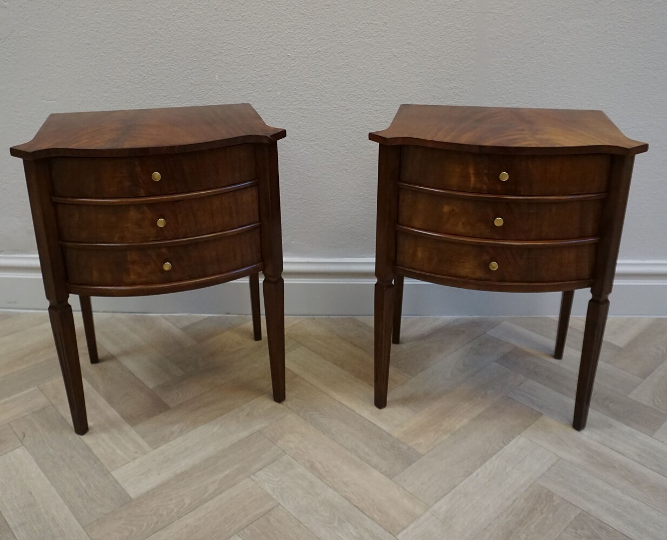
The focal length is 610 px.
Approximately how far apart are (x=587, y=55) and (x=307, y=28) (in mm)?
772

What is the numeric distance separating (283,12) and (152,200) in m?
0.74

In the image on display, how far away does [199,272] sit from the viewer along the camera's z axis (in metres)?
1.34

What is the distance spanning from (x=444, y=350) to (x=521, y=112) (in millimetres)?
723

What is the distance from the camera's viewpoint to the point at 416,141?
1248mm

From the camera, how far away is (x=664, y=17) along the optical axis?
1.65m

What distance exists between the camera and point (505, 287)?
4.31ft

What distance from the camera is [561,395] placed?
1.61 metres

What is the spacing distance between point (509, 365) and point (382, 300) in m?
0.53

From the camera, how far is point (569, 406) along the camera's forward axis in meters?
1.56

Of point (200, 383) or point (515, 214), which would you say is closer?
point (515, 214)

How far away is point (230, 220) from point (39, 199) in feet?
1.25

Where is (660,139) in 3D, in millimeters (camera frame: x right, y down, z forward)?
(949, -379, 1787)

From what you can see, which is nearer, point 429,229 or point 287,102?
point 429,229

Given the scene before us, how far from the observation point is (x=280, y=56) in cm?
172

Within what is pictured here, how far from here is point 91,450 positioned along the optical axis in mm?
1421

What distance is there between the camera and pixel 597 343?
4.55 feet

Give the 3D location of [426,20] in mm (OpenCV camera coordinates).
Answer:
(251, -677, 1665)

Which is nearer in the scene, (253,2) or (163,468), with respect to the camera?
(163,468)

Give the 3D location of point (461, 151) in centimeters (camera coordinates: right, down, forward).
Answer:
(25, -24, 122)

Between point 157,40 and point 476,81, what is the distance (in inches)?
35.2
